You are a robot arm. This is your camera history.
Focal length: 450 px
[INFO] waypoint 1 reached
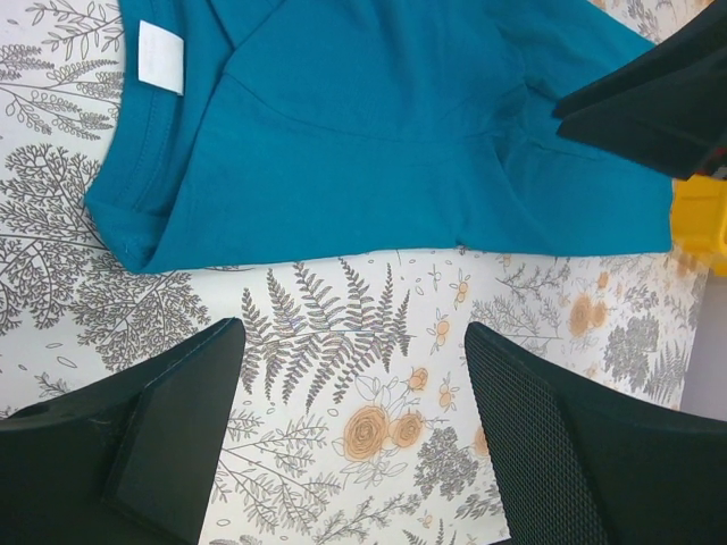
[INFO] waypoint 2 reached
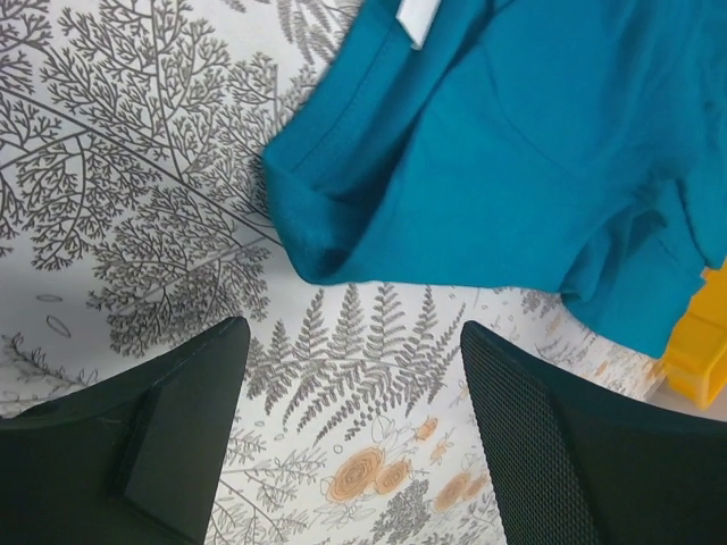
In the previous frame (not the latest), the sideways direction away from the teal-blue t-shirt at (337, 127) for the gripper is right.
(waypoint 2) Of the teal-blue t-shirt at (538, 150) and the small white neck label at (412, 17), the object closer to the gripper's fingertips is the small white neck label.
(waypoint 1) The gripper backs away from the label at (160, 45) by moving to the right.
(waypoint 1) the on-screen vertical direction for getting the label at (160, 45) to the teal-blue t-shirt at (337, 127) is down
